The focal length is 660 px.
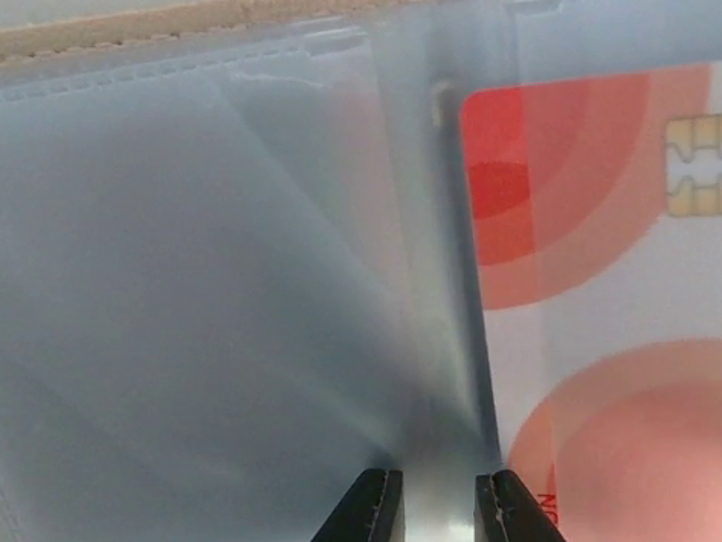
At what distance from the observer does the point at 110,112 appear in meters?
0.077

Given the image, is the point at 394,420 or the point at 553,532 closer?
the point at 553,532

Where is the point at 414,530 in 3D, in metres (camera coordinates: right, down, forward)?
(0.008, 0.038, 0.096)

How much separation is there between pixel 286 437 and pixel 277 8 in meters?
0.055

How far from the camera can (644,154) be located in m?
0.080

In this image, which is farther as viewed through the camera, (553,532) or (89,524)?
(89,524)

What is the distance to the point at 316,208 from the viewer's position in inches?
3.23

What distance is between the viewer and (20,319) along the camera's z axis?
0.082 m

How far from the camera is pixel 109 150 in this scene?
0.254 ft

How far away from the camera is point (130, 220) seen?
0.262 feet

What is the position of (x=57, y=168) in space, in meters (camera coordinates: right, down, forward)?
(-0.034, -0.011, 0.077)

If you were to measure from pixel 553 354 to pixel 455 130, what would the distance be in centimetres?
3.2

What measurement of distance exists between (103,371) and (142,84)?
0.035m

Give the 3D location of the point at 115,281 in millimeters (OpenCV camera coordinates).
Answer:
(-29, 1, 82)

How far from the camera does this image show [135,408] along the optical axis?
0.284 ft

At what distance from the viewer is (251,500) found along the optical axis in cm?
9.2

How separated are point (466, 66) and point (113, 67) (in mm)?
40

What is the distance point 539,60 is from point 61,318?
65mm

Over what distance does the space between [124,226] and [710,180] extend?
0.239 feet

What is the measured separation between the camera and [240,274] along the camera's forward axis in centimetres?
8.3
